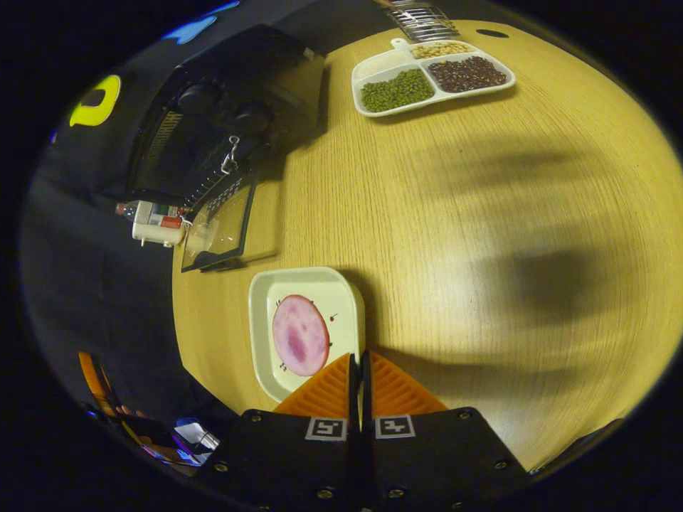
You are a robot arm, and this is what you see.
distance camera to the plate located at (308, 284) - 186 mm
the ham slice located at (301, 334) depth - 179 mm
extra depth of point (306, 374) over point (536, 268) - 75 mm
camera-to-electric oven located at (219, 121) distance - 165 mm
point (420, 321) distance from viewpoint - 137 mm
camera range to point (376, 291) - 160 mm
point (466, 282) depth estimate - 122 mm
